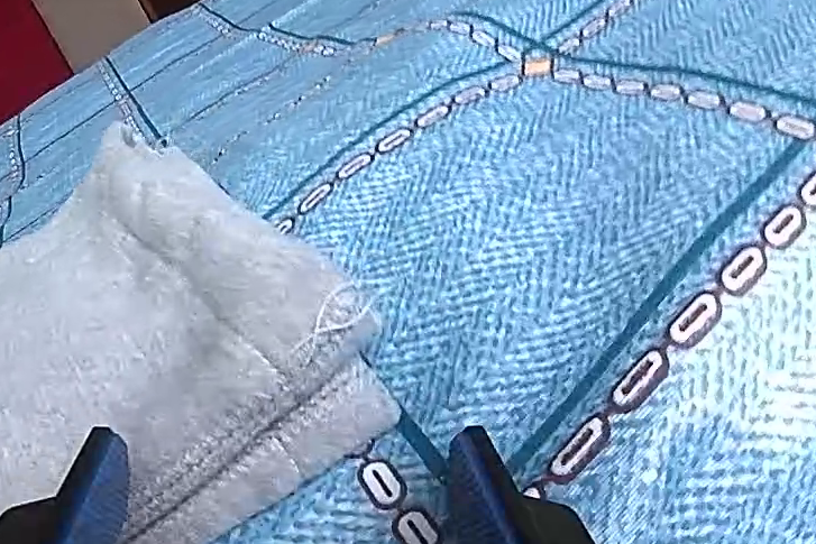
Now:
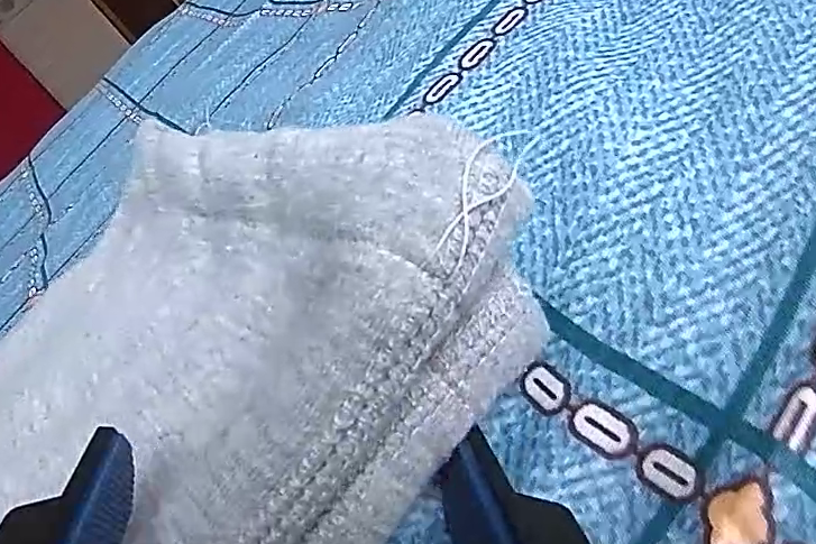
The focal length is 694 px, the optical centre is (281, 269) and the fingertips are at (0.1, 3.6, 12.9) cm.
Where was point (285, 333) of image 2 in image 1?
[169, 374]
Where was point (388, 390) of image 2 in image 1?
[229, 445]
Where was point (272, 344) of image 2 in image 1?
[157, 377]
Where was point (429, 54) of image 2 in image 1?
[357, 131]
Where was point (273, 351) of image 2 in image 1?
[156, 383]
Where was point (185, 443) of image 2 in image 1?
[68, 426]
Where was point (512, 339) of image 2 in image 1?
[339, 408]
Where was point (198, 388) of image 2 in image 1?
[89, 384]
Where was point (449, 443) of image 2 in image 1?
[265, 482]
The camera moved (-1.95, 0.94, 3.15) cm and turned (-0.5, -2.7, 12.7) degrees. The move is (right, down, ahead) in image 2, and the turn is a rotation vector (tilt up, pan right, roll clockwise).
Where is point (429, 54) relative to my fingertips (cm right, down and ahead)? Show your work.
Match in image 1: (357, 131)
Lens distortion: too large to triangulate
Estimated depth: about 21.0 cm
Right of the camera: about 4.7 cm
Down from the camera: about -6.9 cm
From the fingertips = (right, down, depth) - fingertips = (4.7, -6.9, 21.0) - (0.1, 3.6, 12.9) = (4.6, -10.5, 8.1) cm
Between the fingers? no
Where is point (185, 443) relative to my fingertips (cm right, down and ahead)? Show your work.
Match in image 1: (68, 426)
Lens distortion: too large to triangulate
Estimated depth: about 13.6 cm
Right of the camera = (x - centre x) * depth / focal length = (185 - 281) * 13.6 / 694 = -1.9 cm
Down from the camera = (y - centre y) * depth / focal length = (443 - 269) * 13.6 / 694 = 3.4 cm
From the fingertips = (right, down, depth) - fingertips = (-1.9, 3.4, 13.6) - (0.1, 3.6, 12.9) = (-2.0, -0.2, 0.7) cm
Between the fingers? maybe
